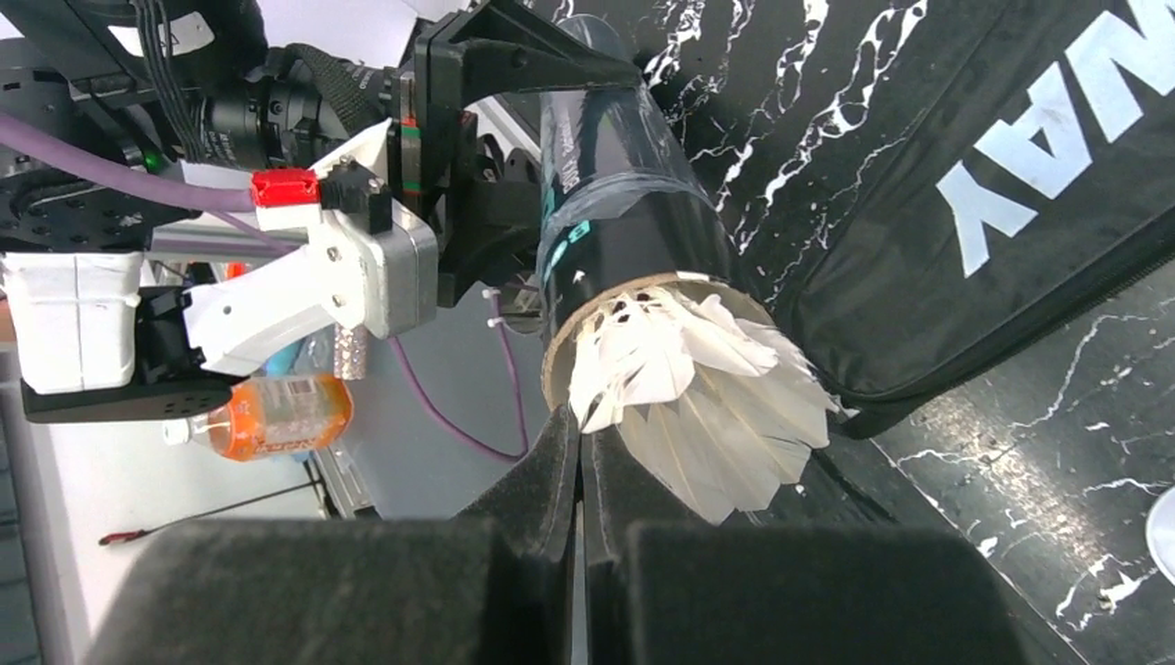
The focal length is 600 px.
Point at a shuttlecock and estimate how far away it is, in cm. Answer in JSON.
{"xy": [692, 374], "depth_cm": 12.8}
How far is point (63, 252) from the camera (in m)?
0.276
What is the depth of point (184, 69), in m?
0.219
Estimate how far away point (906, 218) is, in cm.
34.5
